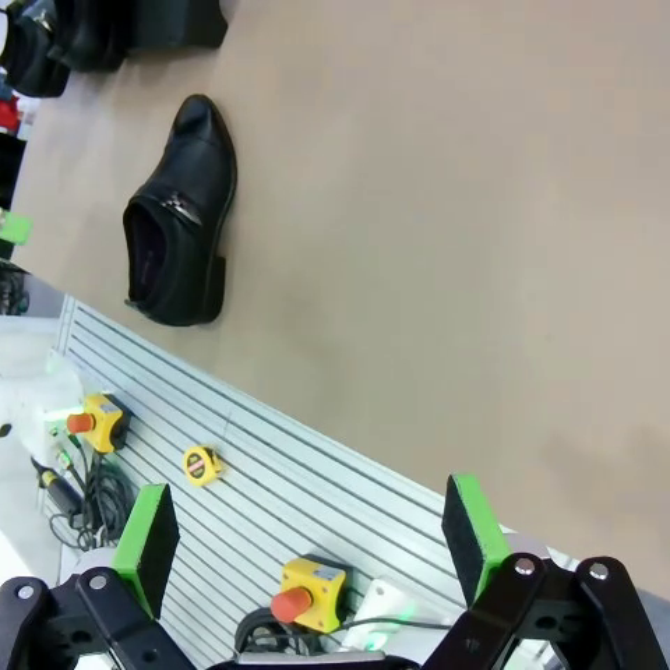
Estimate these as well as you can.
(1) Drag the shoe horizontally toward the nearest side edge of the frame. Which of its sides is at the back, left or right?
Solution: Right
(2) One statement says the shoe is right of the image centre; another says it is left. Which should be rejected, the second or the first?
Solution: The first
